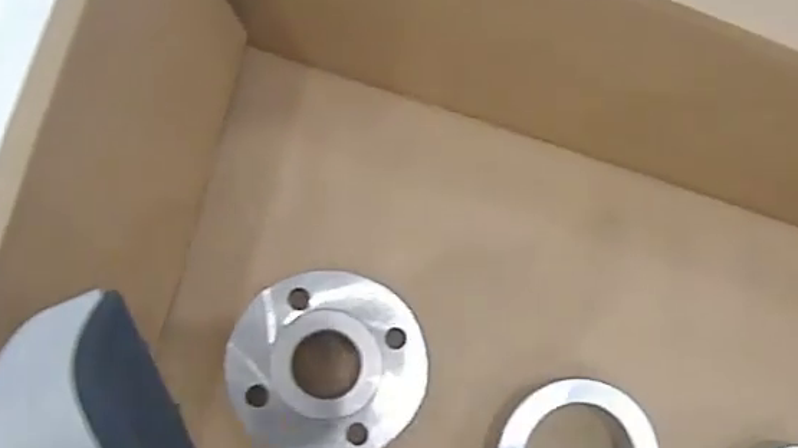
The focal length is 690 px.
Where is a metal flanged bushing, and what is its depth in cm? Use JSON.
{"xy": [328, 356], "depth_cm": 20.4}
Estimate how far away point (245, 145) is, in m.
0.20
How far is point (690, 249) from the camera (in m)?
0.23
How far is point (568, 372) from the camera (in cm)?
21.9
